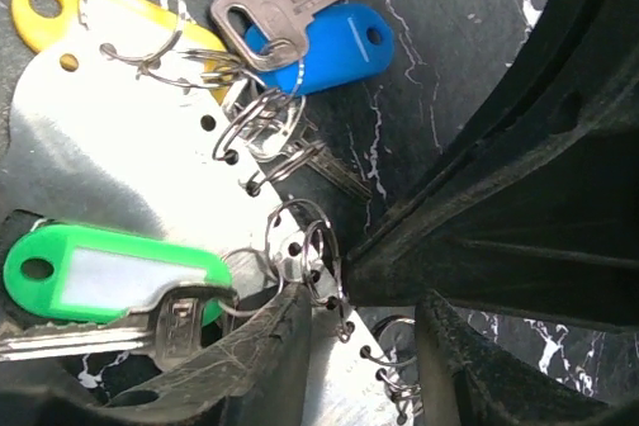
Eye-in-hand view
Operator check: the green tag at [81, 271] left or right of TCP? left
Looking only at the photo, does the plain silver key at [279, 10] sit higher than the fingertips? yes
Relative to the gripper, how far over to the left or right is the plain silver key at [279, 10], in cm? 2.2 left
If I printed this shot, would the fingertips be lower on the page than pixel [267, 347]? no
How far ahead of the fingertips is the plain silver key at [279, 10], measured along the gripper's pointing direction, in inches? 2.2
